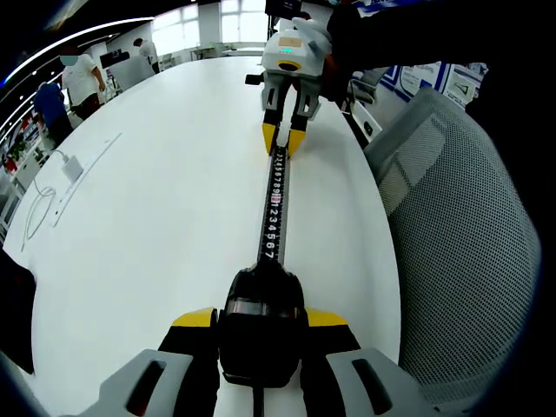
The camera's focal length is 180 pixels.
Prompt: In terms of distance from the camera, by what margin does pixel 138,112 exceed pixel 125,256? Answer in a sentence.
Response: Pixel 138,112 is more remote from the camera than pixel 125,256 by 240 millimeters.

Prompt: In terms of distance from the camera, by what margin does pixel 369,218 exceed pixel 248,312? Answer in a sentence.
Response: Pixel 369,218 is more remote from the camera than pixel 248,312 by 142 millimeters.

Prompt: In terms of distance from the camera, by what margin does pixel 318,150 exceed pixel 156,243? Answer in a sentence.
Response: Pixel 318,150 is more remote from the camera than pixel 156,243 by 108 millimeters.

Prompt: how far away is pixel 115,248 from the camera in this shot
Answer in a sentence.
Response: Pixel 115,248 has a depth from the camera of 174 millimeters.

